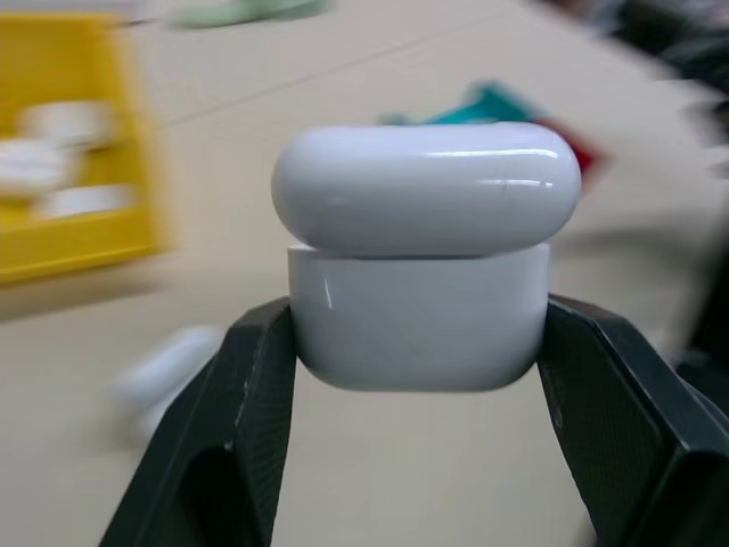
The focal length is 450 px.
### The small glossy white rounded case at (419, 250) is how far from pixel (550, 372) in mm?
approx 35 millimeters

### How far does pixel (519, 368) sit from pixel (317, 317) in mm?
Approximately 40 millimeters.

### What's the range from the camera to pixel (317, 317) in mm?
About 86 millimeters from the camera.

### dist pixel (68, 132) to pixel (613, 327) in mm?
Approximately 356 millimeters.

### How far does the small glossy white rounded case at (419, 250) lie from the point of view of this shot in mm?
Estimated at 79 millimeters.

